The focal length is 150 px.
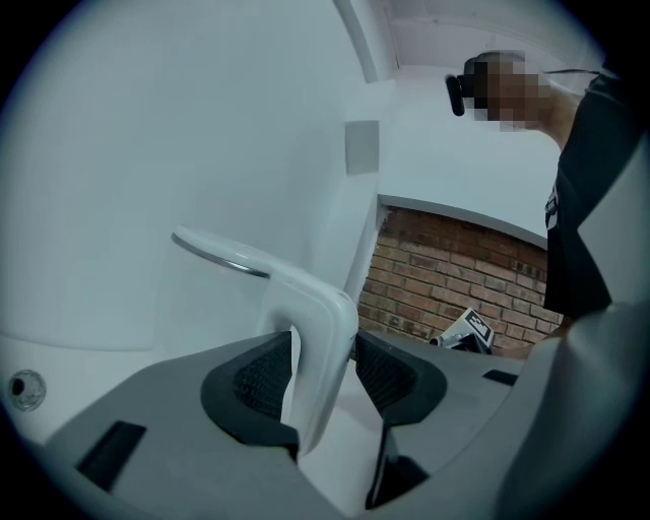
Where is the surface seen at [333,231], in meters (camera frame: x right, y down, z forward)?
(0.042, -0.109, 0.605)

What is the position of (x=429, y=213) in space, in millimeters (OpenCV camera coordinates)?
(511, -215, 641)

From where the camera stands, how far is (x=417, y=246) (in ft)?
2.092

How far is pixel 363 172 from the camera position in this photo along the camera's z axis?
60.9cm

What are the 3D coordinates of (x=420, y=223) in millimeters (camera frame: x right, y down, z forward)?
(465, -163, 651)

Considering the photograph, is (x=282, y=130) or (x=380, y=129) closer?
(x=282, y=130)

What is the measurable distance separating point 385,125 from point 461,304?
0.827 m

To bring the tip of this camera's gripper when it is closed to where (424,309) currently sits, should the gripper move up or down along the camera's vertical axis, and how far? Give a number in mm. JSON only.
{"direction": "down", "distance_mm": 164}

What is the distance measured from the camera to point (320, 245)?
0.604 m

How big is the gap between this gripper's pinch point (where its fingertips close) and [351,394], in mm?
329

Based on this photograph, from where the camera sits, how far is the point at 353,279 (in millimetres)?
608

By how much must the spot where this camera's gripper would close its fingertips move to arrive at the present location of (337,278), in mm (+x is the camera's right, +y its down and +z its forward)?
(45, 22, 447)

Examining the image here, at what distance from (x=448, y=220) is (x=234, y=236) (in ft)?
2.761

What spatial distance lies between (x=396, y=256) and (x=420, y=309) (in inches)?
10.14

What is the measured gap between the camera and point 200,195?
214 millimetres

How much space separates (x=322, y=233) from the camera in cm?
59.9

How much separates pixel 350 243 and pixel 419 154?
550mm

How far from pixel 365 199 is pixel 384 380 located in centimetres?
62.0

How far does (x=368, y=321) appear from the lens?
65.1 centimetres

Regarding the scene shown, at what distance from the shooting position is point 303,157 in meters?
0.399

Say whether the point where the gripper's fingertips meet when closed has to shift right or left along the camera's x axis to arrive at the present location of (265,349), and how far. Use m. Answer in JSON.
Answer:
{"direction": "left", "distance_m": 0.036}

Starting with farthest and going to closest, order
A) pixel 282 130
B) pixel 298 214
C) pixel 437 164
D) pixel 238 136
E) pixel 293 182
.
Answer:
pixel 437 164, pixel 298 214, pixel 293 182, pixel 282 130, pixel 238 136

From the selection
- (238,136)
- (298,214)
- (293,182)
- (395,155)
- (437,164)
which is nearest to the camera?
(238,136)

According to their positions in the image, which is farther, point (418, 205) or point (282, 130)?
point (418, 205)

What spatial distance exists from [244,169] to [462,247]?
2.763 feet

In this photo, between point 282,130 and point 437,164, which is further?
point 437,164

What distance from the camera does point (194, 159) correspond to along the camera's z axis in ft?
0.601
